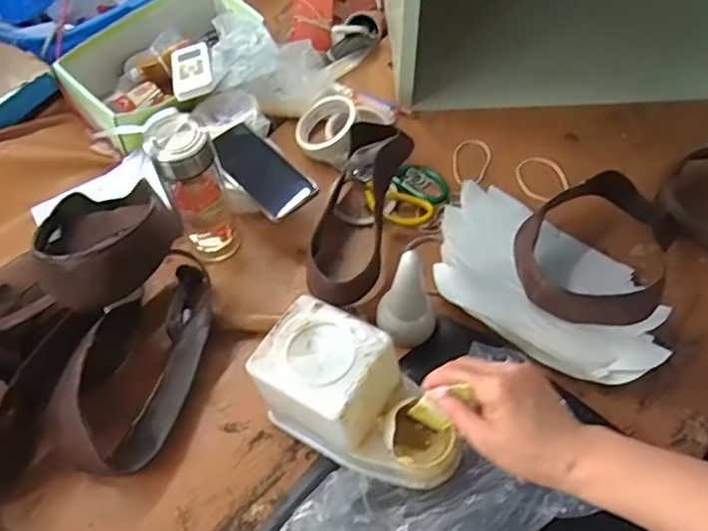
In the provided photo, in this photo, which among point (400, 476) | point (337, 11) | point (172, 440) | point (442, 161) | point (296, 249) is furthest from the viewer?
point (337, 11)

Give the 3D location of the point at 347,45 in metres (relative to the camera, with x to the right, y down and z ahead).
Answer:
(-0.010, -0.351, 0.936)

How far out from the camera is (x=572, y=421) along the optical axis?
17.56 inches

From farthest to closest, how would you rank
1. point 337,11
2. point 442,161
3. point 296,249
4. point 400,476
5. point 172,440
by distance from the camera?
point 337,11 > point 442,161 > point 296,249 > point 172,440 > point 400,476

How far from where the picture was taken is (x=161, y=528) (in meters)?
0.594

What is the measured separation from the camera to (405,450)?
1.878ft

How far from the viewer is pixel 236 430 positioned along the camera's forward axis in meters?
0.648

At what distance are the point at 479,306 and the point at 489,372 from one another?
0.230 m

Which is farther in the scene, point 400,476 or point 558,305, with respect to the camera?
point 558,305

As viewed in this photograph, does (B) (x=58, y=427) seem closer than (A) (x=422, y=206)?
Yes

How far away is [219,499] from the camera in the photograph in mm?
609

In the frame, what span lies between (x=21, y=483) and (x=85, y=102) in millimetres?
511

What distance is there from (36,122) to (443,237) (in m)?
0.602

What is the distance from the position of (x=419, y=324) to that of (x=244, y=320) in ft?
0.680

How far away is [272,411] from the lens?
63.5 centimetres

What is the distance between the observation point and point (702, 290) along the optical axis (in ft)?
2.301

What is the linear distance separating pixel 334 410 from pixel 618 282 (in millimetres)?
406

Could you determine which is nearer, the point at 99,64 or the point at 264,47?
the point at 264,47

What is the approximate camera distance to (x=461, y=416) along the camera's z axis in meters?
0.472

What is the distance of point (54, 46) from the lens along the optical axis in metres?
0.871

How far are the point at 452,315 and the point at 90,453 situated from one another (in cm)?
41.4

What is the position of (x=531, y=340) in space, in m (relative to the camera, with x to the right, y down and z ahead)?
(0.200, 0.084, 0.664)

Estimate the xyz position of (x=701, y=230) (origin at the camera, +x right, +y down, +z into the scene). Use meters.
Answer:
(0.426, -0.043, 0.726)
